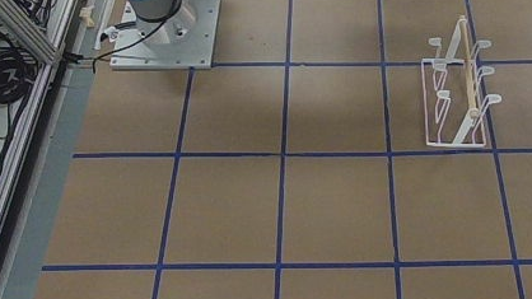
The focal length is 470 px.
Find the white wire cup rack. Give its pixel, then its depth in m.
(456, 103), 1.118 m
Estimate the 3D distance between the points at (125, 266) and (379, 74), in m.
0.698
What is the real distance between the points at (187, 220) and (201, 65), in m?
0.385
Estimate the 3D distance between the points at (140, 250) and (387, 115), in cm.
60.5
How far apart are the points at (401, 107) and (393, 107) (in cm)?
1.8
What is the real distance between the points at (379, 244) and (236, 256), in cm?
29.4
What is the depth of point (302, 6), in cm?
127.1
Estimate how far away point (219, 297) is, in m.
0.918
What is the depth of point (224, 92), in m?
1.145
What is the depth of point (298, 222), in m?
0.989
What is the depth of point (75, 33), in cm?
217.4
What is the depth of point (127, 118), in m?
1.110
